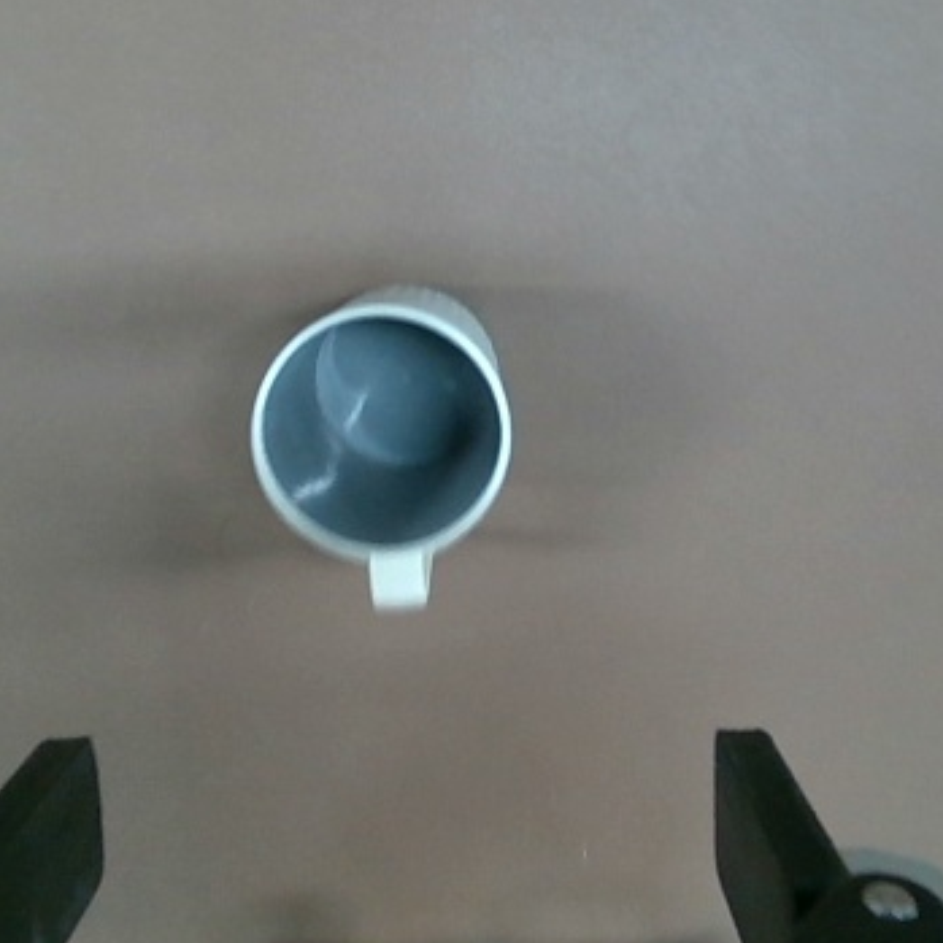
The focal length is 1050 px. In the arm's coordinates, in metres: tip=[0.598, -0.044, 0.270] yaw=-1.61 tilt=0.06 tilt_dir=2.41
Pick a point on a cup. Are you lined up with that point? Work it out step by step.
Cup: at (382, 414)
Going straight down, the gripper lands at: (468, 416)
Gap right in the picture ≈ -0.034 m
Gap up in the picture ≈ 0.001 m
Picture right, in the arm's axes = (cos(yaw), sin(yaw)) = (cos(-1.61), sin(-1.61)) = (-0.039, -0.999)
Picture up, in the arm's axes = (-sin(yaw), cos(yaw)) = (0.999, -0.039)
Move = gap right × picture right + gap up × picture up = -0.034 × (-0.039, -0.999) + 0.001 × (0.999, -0.039) = (0.002, 0.034) m
Target = tip + move = (0.598, -0.044) + (0.002, 0.034) = (0.600, -0.010) m
Length of the move = √(0.002² + 0.034²) = 0.034 m
Lined up (within 0.02 m)? 0.034 ≥ 0.02, so no
